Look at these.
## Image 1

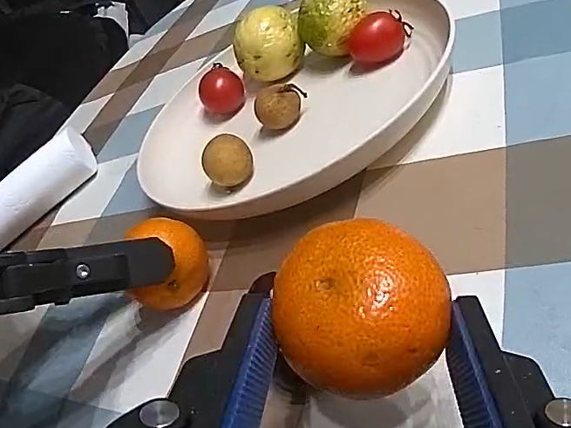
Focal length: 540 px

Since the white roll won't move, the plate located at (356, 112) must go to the left in the image to meet it.
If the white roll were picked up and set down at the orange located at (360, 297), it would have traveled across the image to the right.
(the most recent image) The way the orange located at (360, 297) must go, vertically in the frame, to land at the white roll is up.
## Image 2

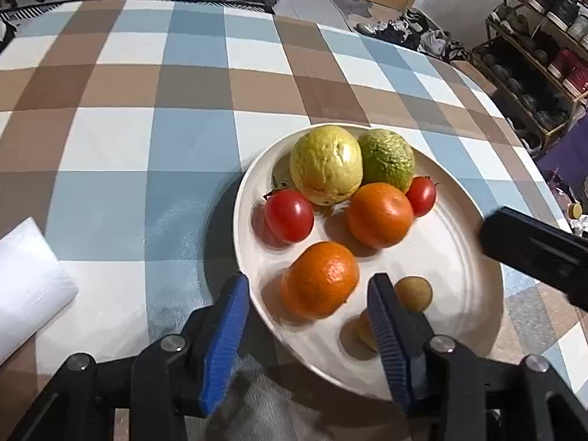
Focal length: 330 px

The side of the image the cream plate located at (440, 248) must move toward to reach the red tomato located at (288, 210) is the left.
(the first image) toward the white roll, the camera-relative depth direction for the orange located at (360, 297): farther
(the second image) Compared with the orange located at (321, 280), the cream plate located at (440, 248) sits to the right in the photo.
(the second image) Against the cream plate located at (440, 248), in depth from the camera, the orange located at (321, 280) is closer.
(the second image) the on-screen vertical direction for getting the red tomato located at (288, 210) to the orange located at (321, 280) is down
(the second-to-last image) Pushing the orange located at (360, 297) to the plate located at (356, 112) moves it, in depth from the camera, farther
